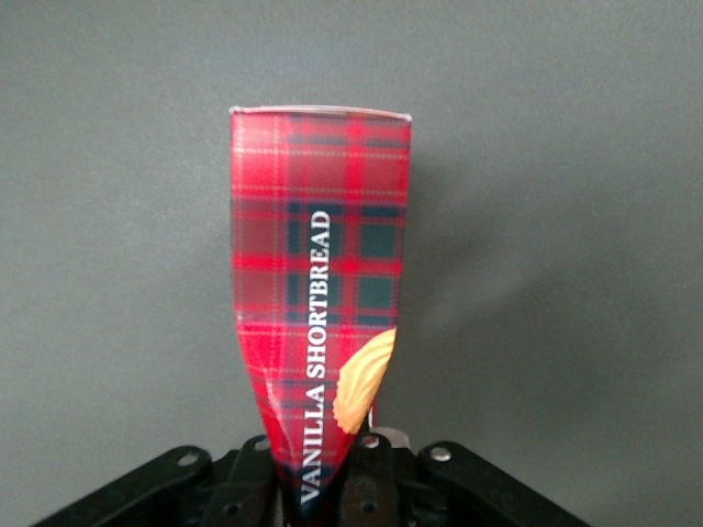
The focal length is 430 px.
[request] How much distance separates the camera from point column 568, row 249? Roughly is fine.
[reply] about 19 centimetres
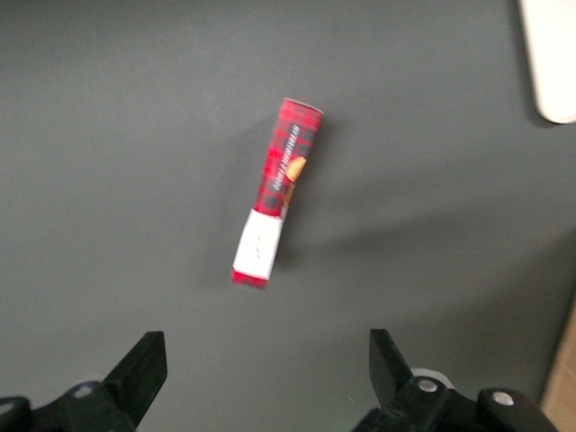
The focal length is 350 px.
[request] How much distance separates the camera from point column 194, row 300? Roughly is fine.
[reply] about 51 centimetres
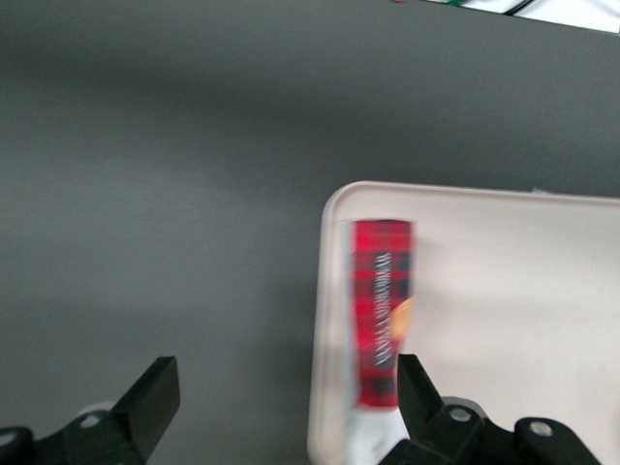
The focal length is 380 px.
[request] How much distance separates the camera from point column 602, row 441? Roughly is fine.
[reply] about 35 centimetres
